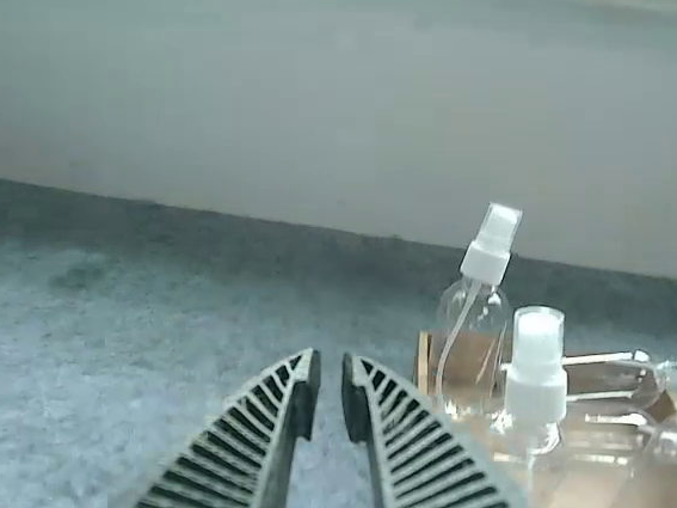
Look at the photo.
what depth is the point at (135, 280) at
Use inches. The point at (135, 280) sits about 17.3 inches away.
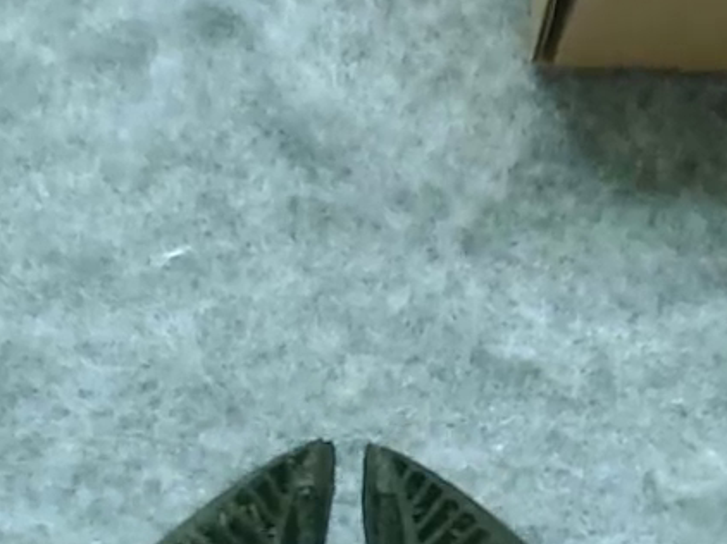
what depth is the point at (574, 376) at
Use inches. The point at (574, 376) sits about 5.3 inches away.
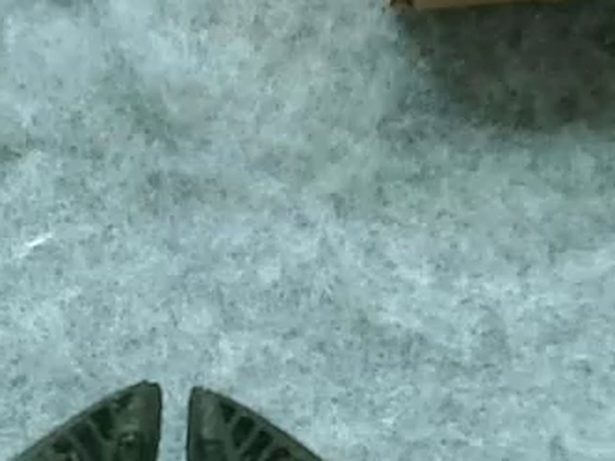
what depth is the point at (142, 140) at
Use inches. The point at (142, 140) sits about 5.8 inches away.
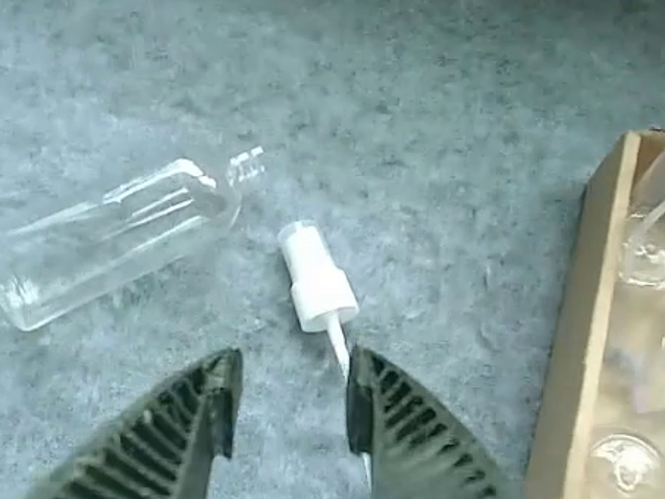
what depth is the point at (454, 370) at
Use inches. The point at (454, 370) sits about 10.1 inches away.
